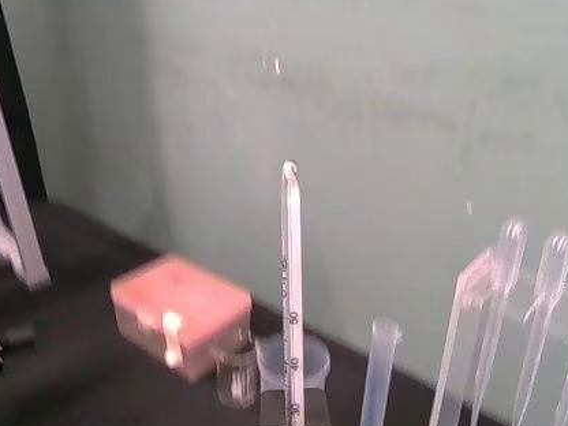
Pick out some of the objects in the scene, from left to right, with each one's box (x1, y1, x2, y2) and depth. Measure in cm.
pink box: [111, 254, 251, 381], 50.7 cm
clear plastic cup: [255, 335, 330, 392], 43.9 cm

